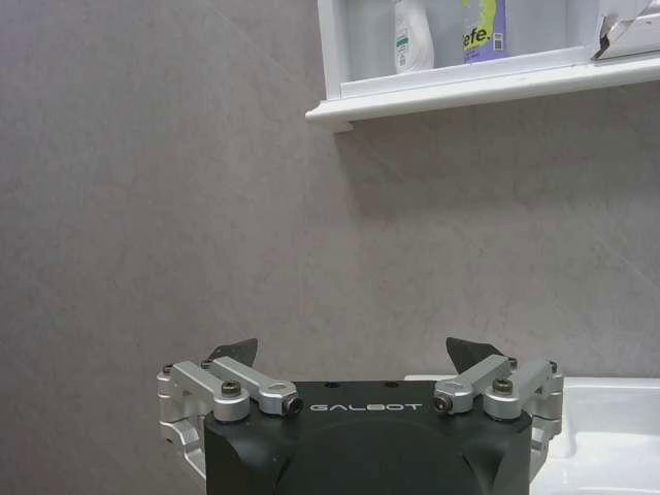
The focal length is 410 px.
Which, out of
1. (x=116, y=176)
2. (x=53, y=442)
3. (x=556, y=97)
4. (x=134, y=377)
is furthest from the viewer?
(x=53, y=442)

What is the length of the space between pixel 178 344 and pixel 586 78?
0.696 metres

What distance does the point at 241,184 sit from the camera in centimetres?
63.0

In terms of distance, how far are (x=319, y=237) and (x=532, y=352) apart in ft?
1.152

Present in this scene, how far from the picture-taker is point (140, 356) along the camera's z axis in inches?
29.06

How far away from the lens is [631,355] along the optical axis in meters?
0.543

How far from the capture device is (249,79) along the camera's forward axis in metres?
0.597

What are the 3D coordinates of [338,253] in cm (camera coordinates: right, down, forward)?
(1.1, 0.1, 61.3)

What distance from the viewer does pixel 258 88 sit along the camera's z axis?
0.596m

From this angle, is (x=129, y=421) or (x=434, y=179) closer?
(x=434, y=179)

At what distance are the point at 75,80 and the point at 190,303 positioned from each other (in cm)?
41.6

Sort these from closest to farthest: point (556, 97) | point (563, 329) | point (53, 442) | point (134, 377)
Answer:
point (556, 97), point (563, 329), point (134, 377), point (53, 442)

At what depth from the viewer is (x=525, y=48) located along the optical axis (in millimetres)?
502

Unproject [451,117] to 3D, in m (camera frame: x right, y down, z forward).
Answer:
(0.160, -0.181, 0.540)

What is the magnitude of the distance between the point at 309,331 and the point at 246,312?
0.110 meters

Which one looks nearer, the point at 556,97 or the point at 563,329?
the point at 556,97

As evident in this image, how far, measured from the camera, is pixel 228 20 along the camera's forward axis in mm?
588

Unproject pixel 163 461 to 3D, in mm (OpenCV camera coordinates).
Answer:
(-325, 403, 774)

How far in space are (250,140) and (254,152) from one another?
0.018 m

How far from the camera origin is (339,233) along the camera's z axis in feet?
1.990

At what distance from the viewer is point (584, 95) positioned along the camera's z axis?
0.499 m

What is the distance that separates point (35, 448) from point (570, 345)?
1.036 m
